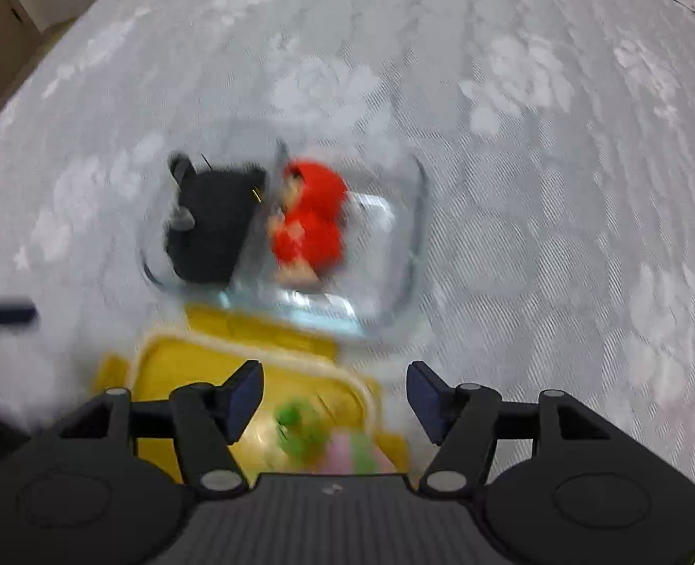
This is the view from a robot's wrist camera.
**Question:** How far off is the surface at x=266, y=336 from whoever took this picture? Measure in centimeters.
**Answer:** 26 centimeters.

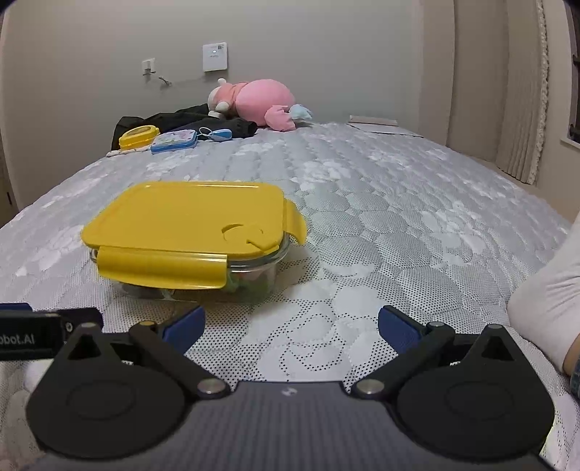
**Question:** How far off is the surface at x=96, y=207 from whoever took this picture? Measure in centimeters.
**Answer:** 41 centimeters.

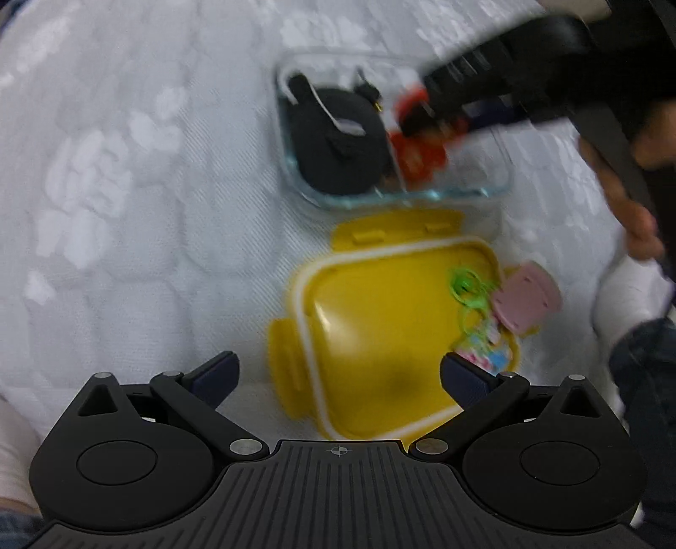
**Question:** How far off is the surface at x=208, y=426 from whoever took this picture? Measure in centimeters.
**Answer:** 7 centimeters.

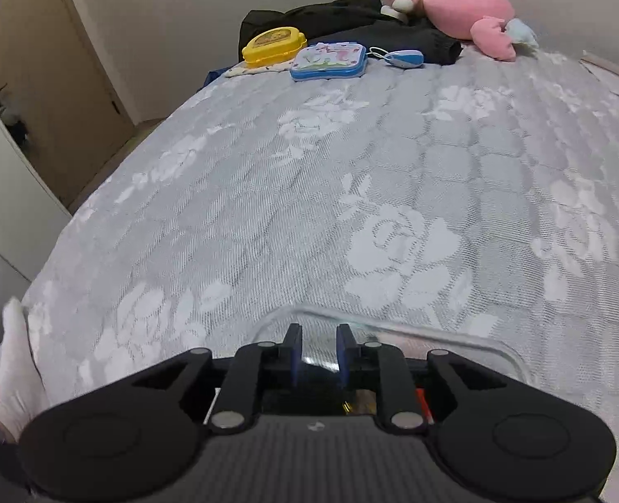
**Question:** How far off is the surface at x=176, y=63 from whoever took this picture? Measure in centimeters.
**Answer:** 145 centimeters.

